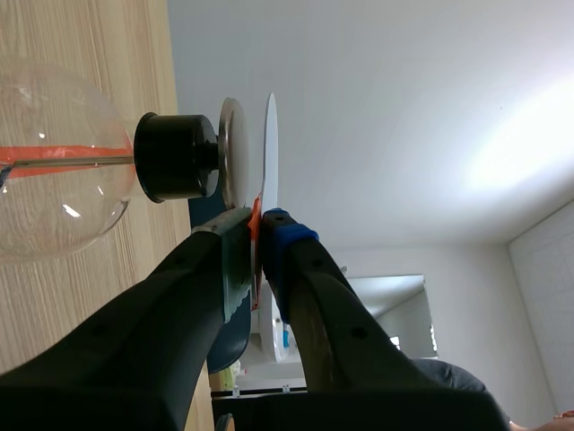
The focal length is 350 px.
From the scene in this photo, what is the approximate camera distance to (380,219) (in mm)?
2408

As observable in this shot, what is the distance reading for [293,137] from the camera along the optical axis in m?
1.525

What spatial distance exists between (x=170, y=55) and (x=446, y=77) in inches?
41.24

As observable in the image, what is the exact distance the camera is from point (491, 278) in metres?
2.809

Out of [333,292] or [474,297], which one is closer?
[333,292]

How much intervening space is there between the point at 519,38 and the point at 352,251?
6.935 feet

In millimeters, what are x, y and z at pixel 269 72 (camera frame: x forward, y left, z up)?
(1168, 76, 471)

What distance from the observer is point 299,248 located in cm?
10.1

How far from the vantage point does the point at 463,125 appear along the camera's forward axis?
1472 mm

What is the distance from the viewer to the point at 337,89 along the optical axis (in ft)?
4.146

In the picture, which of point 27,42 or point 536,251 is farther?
point 536,251

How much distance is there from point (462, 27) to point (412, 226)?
1.678m

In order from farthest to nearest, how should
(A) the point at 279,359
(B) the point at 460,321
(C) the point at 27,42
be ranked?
(B) the point at 460,321 > (A) the point at 279,359 > (C) the point at 27,42

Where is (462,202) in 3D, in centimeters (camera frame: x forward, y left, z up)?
(218.3, -106.3, 6.9)

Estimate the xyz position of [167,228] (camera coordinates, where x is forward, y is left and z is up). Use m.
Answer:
(0.465, 0.166, -0.020)

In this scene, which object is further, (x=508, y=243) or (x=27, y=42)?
(x=508, y=243)

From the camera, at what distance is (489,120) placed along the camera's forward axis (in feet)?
4.758

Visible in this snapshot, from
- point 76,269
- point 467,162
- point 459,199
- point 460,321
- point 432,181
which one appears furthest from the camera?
point 460,321

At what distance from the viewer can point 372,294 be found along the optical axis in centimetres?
310.8

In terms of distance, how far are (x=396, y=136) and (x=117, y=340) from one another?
159.3cm

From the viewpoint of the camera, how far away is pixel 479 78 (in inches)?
48.64

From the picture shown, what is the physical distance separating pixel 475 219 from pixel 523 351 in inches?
43.10

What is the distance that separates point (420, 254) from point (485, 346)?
82.9 cm
